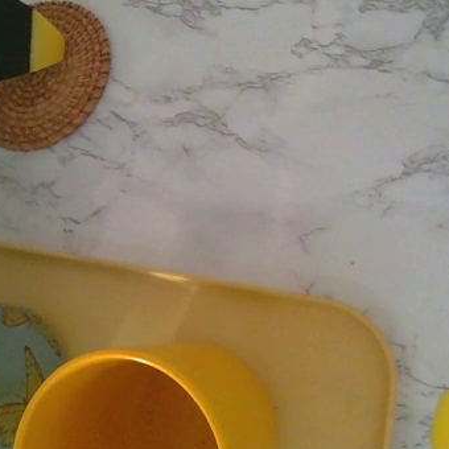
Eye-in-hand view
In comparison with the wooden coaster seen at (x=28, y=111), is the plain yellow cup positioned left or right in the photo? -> right
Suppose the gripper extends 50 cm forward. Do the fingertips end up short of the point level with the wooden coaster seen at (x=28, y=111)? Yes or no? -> no
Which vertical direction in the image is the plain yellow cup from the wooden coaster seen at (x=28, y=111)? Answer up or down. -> down
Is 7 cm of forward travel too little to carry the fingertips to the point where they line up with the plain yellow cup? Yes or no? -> yes
